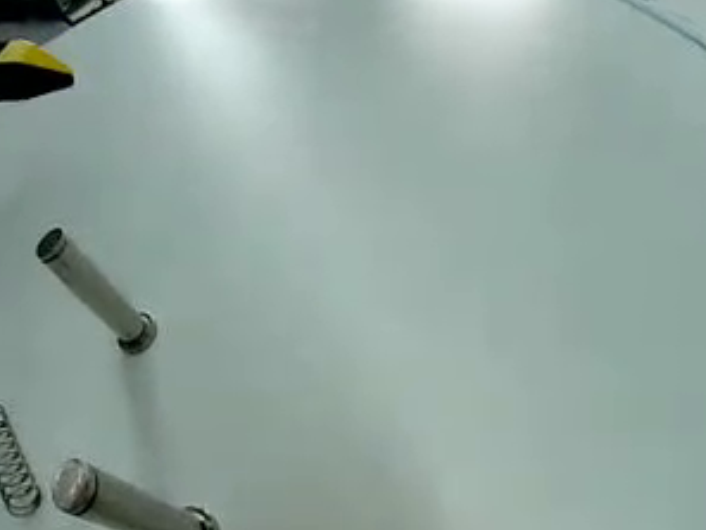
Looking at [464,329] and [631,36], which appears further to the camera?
[631,36]

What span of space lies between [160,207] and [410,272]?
0.128 m

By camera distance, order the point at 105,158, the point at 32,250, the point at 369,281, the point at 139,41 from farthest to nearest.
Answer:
1. the point at 139,41
2. the point at 105,158
3. the point at 32,250
4. the point at 369,281

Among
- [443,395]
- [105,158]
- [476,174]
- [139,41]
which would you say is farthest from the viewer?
[139,41]

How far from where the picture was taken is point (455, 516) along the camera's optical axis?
0.399ft

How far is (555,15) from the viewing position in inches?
11.89

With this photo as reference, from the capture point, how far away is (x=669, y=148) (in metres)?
0.202

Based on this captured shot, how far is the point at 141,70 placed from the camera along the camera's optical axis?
35.4 centimetres

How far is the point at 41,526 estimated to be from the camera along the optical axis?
14.0 cm

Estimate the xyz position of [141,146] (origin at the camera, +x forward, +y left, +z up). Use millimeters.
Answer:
(273, 121, 75)

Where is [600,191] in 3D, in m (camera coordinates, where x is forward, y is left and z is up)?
(0.188, -0.099, 0.035)

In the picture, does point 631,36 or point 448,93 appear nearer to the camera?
point 448,93

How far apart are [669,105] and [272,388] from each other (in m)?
0.242

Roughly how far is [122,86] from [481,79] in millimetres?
258

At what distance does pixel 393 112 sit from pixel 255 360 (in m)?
0.141

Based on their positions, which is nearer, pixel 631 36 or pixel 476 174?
pixel 476 174

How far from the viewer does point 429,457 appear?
0.134 m

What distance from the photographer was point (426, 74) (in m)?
0.261

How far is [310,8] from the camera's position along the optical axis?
357mm

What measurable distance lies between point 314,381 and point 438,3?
0.296m

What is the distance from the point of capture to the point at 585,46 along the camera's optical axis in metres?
0.269

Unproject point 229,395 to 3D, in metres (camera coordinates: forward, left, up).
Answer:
(0.159, 0.041, -0.042)

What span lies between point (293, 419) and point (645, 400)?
0.110 m
